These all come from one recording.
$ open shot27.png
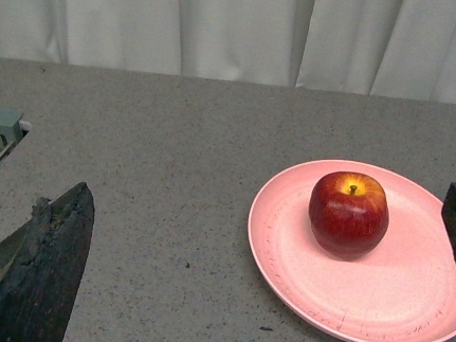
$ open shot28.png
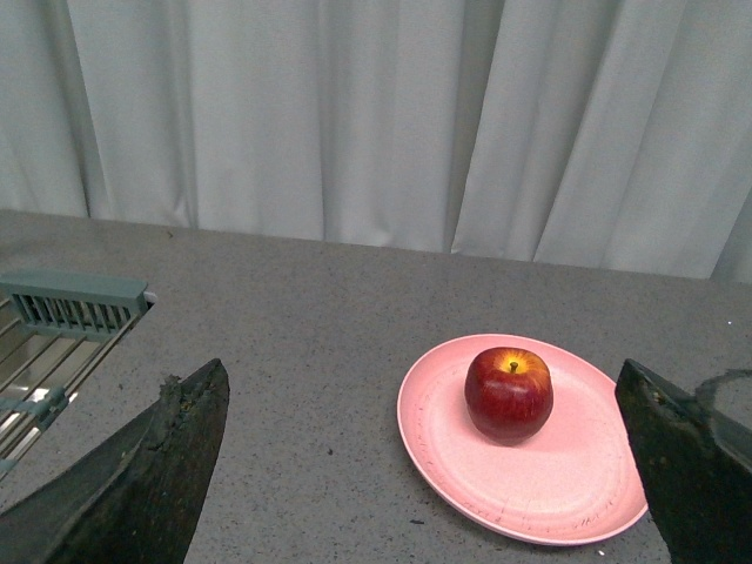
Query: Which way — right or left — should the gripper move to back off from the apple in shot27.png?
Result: left
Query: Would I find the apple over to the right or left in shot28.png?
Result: right
